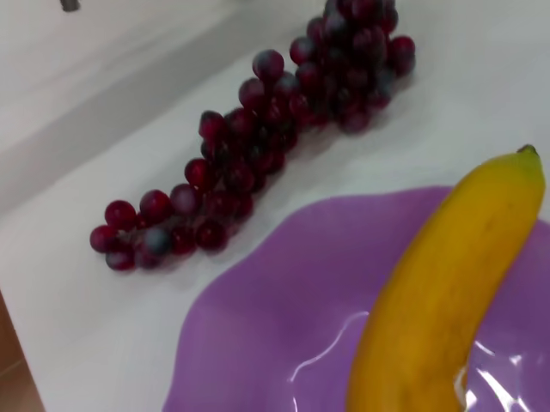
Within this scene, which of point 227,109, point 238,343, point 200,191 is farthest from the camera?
point 227,109

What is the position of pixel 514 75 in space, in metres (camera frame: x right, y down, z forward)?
(0.166, -0.093, 0.373)

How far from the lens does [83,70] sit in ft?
1.587

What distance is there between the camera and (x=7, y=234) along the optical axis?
1.311 feet

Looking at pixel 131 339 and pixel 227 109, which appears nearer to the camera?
pixel 131 339

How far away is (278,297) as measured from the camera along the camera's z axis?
29.3cm

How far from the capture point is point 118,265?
1.150 ft

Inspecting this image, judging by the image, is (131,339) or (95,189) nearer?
(131,339)

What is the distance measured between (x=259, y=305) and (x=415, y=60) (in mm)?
217

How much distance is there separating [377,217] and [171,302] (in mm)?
146

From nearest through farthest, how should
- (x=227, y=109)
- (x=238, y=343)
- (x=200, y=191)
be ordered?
(x=238, y=343)
(x=200, y=191)
(x=227, y=109)

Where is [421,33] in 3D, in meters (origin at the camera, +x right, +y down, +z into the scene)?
(0.111, -0.138, 0.416)

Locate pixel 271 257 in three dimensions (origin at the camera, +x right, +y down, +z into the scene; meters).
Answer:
(-0.005, 0.029, 0.291)

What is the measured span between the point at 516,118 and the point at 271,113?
0.164 meters

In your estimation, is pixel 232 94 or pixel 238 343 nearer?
pixel 238 343

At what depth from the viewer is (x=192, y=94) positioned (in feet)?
1.435

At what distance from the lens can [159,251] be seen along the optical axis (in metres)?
0.339

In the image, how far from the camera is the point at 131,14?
515 mm

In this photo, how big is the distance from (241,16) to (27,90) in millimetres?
209

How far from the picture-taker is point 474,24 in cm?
40.9

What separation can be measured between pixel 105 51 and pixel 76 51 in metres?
0.031

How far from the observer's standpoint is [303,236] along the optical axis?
0.954 feet

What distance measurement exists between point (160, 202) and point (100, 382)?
11.9cm
